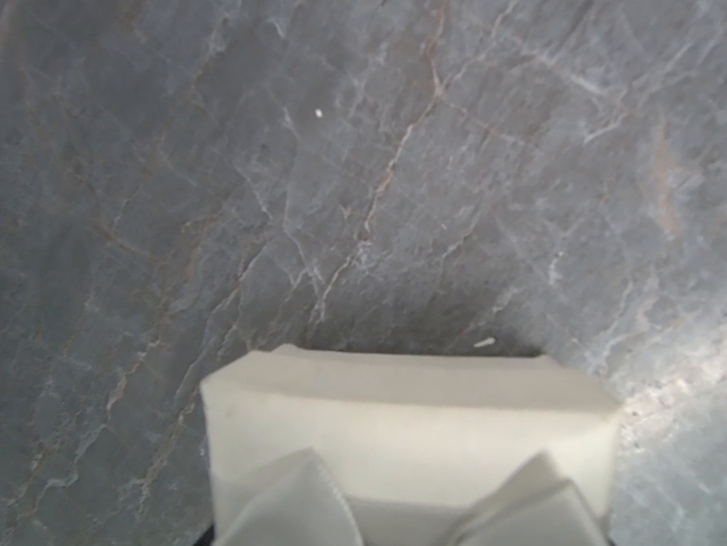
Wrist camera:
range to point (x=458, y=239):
9.6cm
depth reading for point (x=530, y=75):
8.9cm
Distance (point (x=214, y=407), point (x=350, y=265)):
4.7cm
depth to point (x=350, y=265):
10.3cm
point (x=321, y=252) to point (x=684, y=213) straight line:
9.2cm
